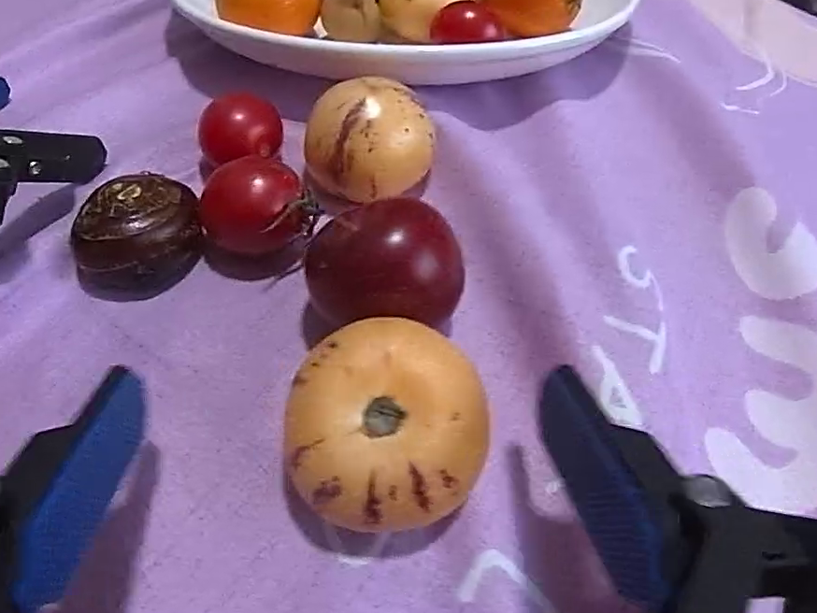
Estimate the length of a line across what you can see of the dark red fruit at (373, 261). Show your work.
Real size: about 4.1 cm
Opposite edges: (304, 260), (464, 263)
Apparent size = sqrt((464 - 304)^2 + (263 - 260)^2) = 160 px
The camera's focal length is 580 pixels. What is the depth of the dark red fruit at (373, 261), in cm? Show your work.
Depth = focal length * real size / apparent size = 580 * 4.1 / 160 = 14.9 cm
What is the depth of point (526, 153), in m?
0.212
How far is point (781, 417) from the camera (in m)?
0.128
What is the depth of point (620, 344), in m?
0.147
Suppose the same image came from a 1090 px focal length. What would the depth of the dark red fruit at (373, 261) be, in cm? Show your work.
Depth = focal length * real size / apparent size = 1090 * 4.1 / 160 = 27.9 cm
